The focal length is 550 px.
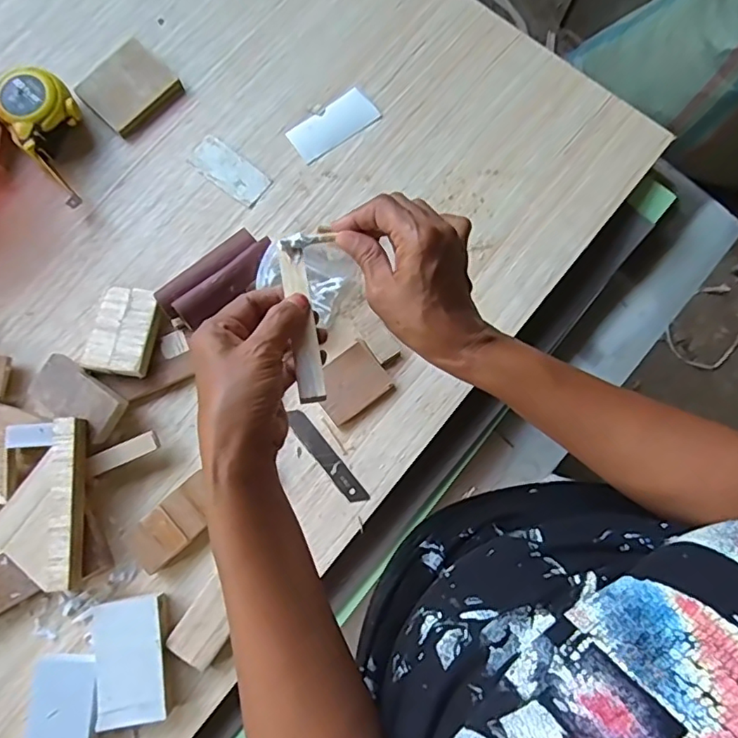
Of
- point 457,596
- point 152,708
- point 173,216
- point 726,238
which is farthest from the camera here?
point 726,238

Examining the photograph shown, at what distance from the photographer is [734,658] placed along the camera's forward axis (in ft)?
0.590

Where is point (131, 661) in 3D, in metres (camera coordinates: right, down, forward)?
(-0.187, 0.229, 0.435)

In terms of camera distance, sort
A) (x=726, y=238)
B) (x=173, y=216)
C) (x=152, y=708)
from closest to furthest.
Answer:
(x=152, y=708) → (x=173, y=216) → (x=726, y=238)

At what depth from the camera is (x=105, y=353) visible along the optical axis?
479 mm

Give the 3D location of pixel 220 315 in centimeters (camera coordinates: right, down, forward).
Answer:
(-9.1, -3.3, 33.7)

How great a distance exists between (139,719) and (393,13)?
677 millimetres

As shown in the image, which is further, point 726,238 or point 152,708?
point 726,238

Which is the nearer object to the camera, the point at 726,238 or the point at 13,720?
the point at 13,720

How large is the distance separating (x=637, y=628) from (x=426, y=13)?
1.925 ft

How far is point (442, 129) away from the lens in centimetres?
54.9

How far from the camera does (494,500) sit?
41.8cm

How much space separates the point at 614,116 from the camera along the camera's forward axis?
541mm

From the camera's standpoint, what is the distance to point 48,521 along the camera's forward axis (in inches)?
17.41

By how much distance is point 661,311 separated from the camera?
22.19 inches

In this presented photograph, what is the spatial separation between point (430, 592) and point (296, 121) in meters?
0.452

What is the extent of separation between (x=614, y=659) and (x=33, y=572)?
1.419 ft

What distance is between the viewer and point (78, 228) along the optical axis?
0.531 m

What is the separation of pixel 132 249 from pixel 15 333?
0.129 m

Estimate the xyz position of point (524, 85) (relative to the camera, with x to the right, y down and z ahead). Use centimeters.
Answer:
(15.6, -28.4, 55.4)

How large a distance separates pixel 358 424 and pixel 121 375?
21.4 centimetres

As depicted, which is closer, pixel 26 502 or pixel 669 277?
pixel 26 502

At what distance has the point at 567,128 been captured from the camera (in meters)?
0.545
